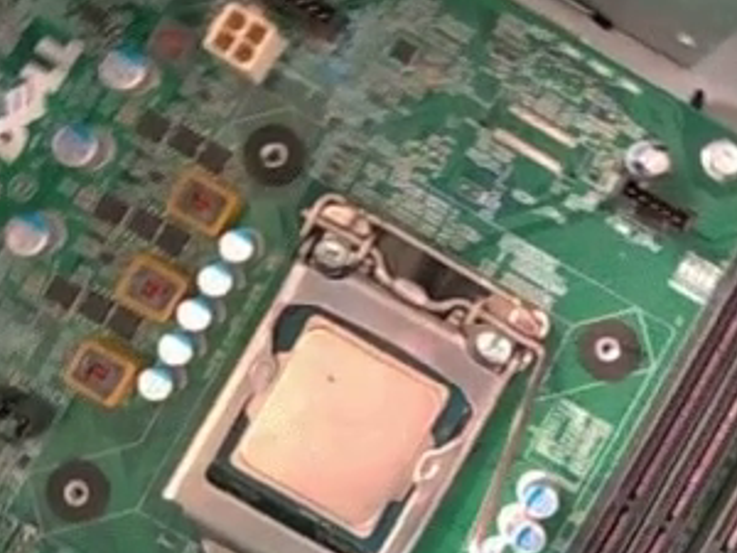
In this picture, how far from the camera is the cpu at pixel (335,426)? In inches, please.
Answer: 7.3 inches
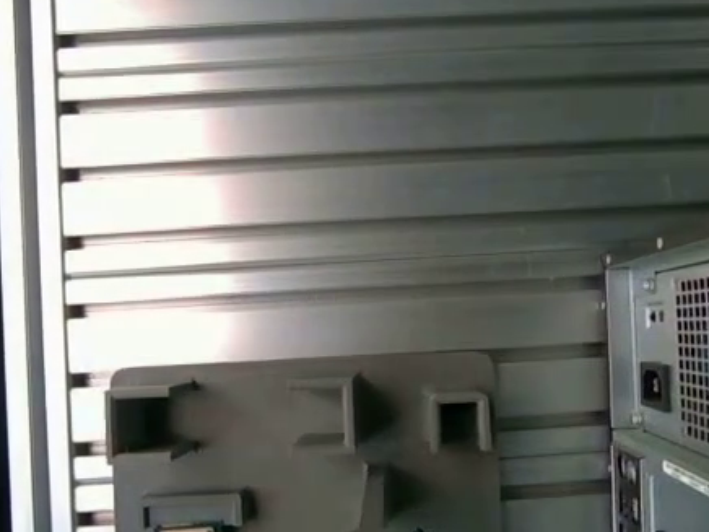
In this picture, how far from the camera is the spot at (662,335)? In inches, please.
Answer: 12.3 inches
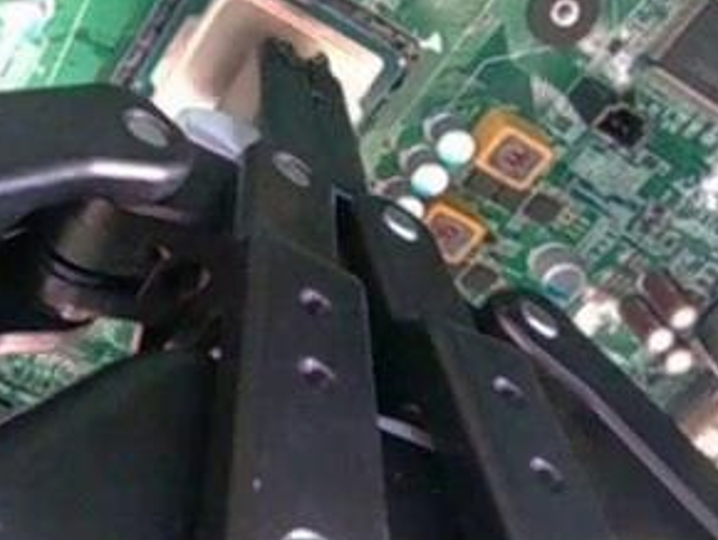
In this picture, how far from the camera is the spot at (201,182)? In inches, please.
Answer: 4.5 inches
